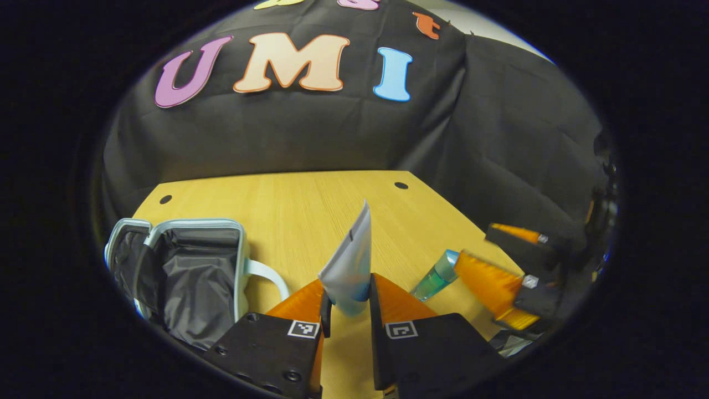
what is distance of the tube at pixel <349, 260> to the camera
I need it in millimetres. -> Looking through the camera, the tube at pixel <349, 260> is about 89 mm away.
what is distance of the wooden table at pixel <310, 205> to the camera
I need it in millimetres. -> The estimated depth of the wooden table at pixel <310, 205> from the camera is 454 mm.
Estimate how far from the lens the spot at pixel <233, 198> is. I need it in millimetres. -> The spot at pixel <233, 198> is at a depth of 421 mm.
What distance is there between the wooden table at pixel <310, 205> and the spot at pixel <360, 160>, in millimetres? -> The straight-line distance between the wooden table at pixel <310, 205> and the spot at pixel <360, 160> is 326 mm.
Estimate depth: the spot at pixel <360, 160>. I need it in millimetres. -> In this image, the depth of the spot at pixel <360, 160> is roughly 674 mm.
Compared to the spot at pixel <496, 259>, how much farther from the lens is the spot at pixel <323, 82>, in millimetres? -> The range offset of the spot at pixel <323, 82> beyond the spot at pixel <496, 259> is 74 mm.
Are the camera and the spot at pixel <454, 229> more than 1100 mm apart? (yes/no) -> no
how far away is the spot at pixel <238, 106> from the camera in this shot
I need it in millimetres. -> The scene depth at the spot at pixel <238, 106> is 370 mm.
